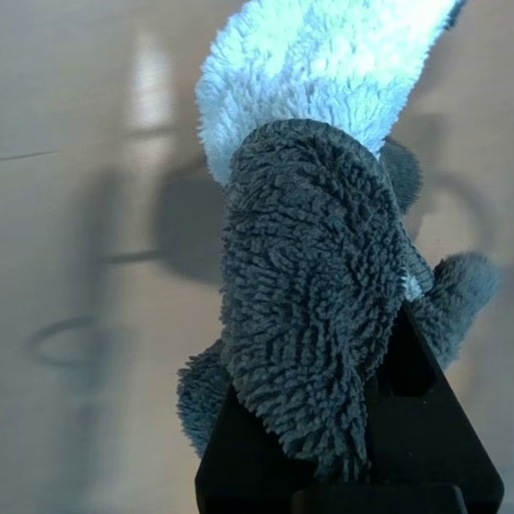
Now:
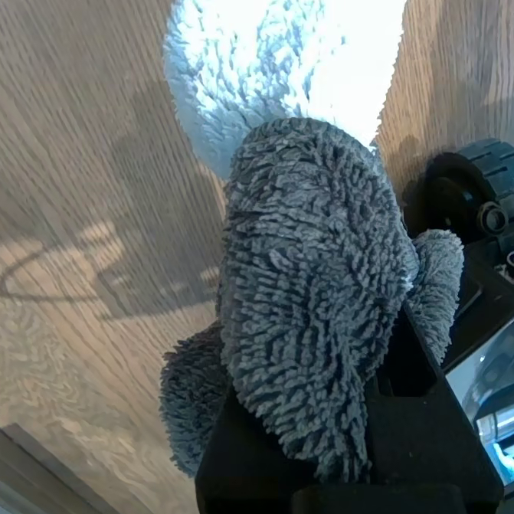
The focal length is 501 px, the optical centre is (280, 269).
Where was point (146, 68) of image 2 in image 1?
[66, 371]
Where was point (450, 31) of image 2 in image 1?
[483, 396]
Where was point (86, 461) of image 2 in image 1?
out of view
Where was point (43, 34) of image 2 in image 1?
out of view
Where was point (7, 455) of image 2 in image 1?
out of view
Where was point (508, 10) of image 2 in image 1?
out of view
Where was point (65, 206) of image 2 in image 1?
out of view
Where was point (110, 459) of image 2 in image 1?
out of view
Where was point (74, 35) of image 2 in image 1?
out of view
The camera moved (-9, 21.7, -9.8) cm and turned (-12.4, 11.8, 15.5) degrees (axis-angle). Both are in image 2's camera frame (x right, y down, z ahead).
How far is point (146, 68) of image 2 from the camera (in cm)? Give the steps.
Match in image 1: (66, 371)
Lens distortion: small
Without the rotation = (66, 371) rotated by (12.4, -11.8, -15.5) degrees = (-34, 339)
Shift in y = 339 - 68 = 271 px
Pixels from centre = 339 - 269 = 70 px
Depth = (focal length * move down - pixels from centre * move ahead) / shift = (501 * 21.7 - 70 * (-9.8)) / 271 = (10871.7 - (-686)) / 271 = 11557.7 / 271 = 42.6 cm
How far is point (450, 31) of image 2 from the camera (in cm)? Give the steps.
Match in image 1: (483, 396)
Lens distortion: small
Without the rotation = (483, 396) rotated by (12.4, -11.8, -15.5) degrees = (379, 241)
Shift in y = 241 - 31 = 210 px
Pixels from centre = 241 - 269 = -28 px
Depth = (focal length * move down - pixels from centre * move ahead) / shift = (501 * 21.7 - (-28) * (-9.8)) / 210 = (10871.7 - 274.4) / 210 = 10597.3 / 210 = 50.5 cm
